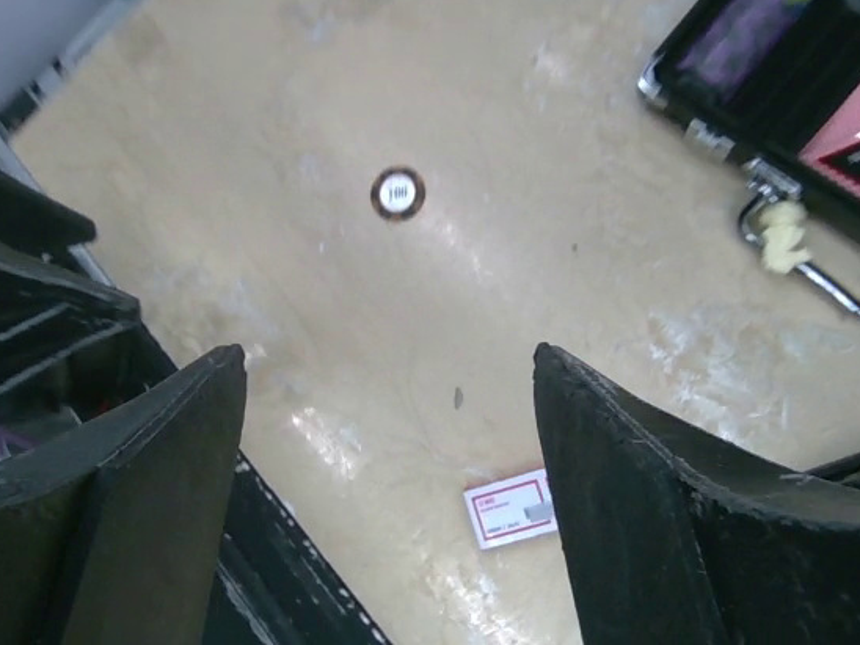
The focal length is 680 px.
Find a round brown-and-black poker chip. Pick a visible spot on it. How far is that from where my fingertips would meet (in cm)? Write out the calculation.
Where the fingertips would meet: at (383, 398), depth: about 14.8 cm
Round brown-and-black poker chip: at (400, 189), depth: about 48.9 cm
Ahead = object depth - fingertip depth = 48.9 - 14.8 = 34.1 cm
Right of the fingertips: about 0.8 cm
Down from the fingertips: about -8.9 cm
Straight-line distance = sqrt(ahead^2 + right^2 + down^2) = sqrt(34.1^2 + 0.8^2 + (-8.9)^2) = 35.3 cm
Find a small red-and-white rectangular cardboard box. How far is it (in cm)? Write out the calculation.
Position in the image: (510, 510)
Opposite edges: (503, 480), (519, 539)
Size in pixels = sqrt((519 - 503)^2 + (539 - 480)^2) = 61 px
Actual size: about 3.7 cm
Depth = focal length * actual size / size in pixels = 680 * 3.7 / 61 = 41.2 cm
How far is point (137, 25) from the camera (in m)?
0.58
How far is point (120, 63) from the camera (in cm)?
58.0
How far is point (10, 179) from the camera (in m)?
0.32
